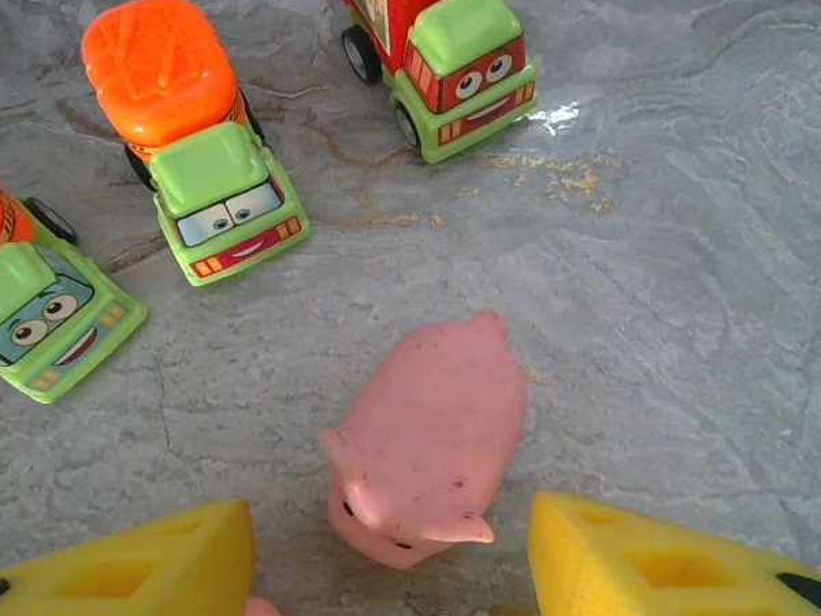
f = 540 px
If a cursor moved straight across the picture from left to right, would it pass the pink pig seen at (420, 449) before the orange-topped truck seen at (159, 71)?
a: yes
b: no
b: no
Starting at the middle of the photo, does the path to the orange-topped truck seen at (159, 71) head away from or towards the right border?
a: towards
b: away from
b: away from
